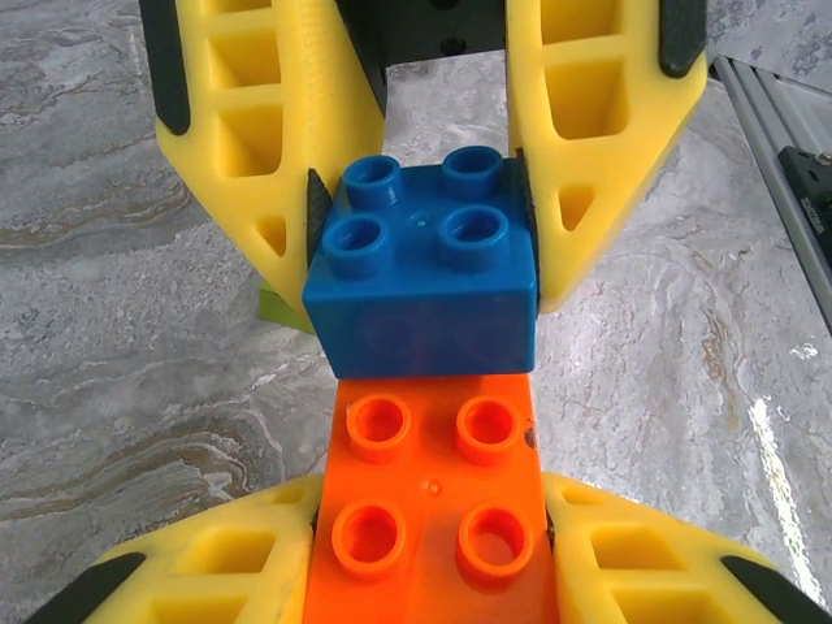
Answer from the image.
Tell me if the blue brick at pixel <420, 289> would slide into a 0.82 in opening without touching the sides. Yes or no? -> No.
Please estimate how far the blue brick at pixel <420, 289> lies from the orange brick at pixel <432, 536>. [inches] Tell me briefly. -> It comes to 1.3 in.
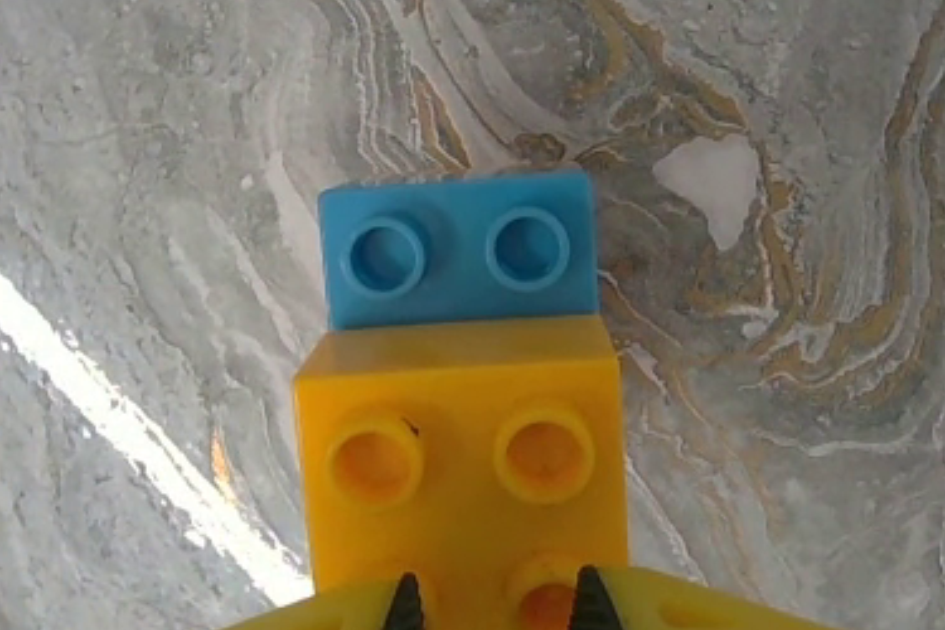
Please estimate how far the orange lego brick at pixel <462, 444> lies from the blue brick at pixel <472, 245>. [inches] Tell me briefly. -> It comes to 1.1 in.
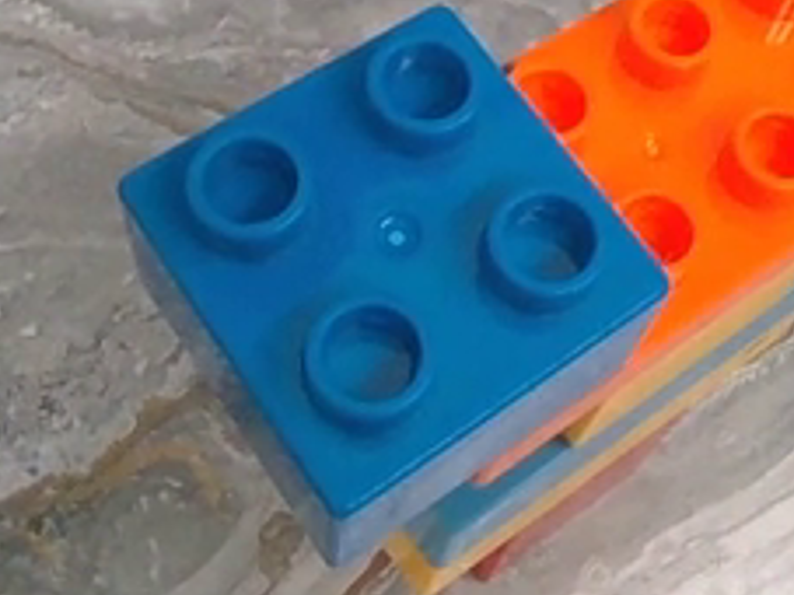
Please estimate how far the blue toy brick at pixel <403, 281> lies from the orange brick at pixel <746, 99>. [inches] Tell me briefly. -> It comes to 1.9 in.
